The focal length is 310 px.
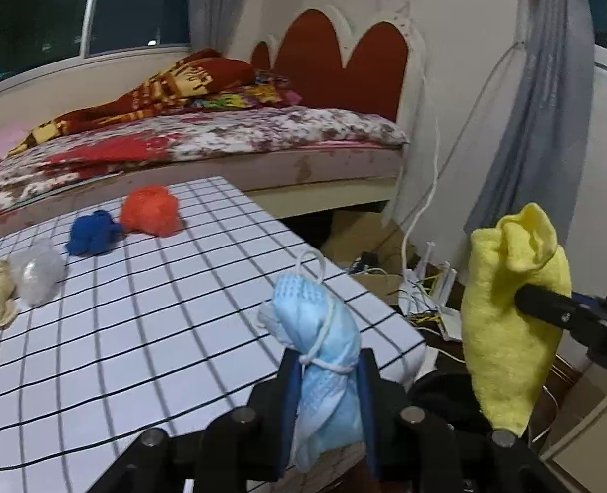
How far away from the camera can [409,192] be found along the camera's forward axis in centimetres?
108.9

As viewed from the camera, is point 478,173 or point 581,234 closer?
point 581,234

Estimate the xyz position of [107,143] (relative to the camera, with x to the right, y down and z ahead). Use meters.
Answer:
(-0.461, -0.253, 0.577)

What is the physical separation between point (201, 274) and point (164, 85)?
1.44 meters

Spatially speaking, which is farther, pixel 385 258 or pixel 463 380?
pixel 385 258

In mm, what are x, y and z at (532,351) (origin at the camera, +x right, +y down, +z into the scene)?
(141, 62, 140)

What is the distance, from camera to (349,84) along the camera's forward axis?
113.1 centimetres

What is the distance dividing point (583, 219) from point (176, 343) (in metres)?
0.94

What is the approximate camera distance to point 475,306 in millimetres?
169

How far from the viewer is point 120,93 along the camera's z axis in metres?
1.48

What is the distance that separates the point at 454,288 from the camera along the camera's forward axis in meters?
0.98

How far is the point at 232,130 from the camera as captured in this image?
0.69 meters

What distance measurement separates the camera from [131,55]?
141.3cm

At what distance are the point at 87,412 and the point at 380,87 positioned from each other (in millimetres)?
1206

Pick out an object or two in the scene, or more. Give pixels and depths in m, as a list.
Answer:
- cloth (510,319): 0.153 m
- checked table (138,348): 0.215 m
- blue mask (321,338): 0.104 m

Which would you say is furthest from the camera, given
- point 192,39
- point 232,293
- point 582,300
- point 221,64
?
point 192,39

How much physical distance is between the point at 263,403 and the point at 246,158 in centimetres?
67.8

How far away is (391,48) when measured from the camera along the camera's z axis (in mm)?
919
